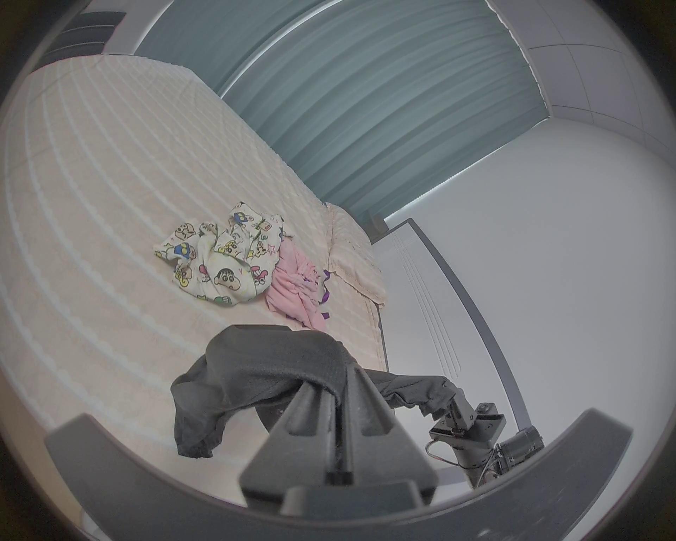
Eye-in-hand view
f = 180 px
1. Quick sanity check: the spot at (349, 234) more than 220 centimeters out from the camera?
nope
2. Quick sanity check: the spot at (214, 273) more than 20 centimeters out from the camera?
yep
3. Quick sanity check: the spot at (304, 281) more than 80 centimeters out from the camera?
nope
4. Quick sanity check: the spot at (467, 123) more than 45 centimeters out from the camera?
yep
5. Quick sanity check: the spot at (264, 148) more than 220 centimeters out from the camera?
nope
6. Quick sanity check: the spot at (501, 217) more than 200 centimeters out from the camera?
nope
